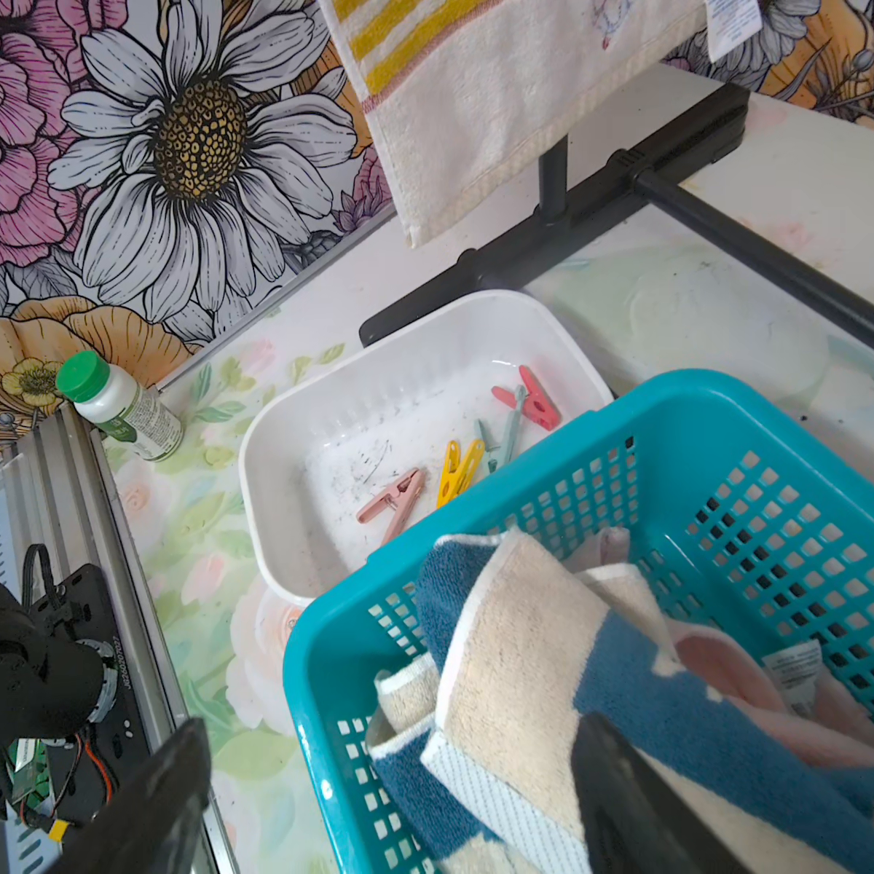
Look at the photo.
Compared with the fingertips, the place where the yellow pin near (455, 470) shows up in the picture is higher.
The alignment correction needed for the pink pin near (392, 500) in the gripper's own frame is 1 mm to the left and 106 mm down.
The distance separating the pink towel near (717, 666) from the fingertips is 204 mm.
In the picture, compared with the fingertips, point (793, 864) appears lower.
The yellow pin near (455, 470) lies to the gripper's right.
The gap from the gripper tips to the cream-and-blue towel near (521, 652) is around 117 mm.
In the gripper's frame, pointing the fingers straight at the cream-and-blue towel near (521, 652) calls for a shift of 51 mm to the right and 66 mm down.
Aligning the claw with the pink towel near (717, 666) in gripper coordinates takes 150 mm to the right and 94 mm down.
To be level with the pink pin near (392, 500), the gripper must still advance 256 mm.
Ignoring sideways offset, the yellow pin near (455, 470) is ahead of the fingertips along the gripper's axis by 261 mm.
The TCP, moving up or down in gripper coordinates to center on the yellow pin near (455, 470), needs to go 84 mm down.
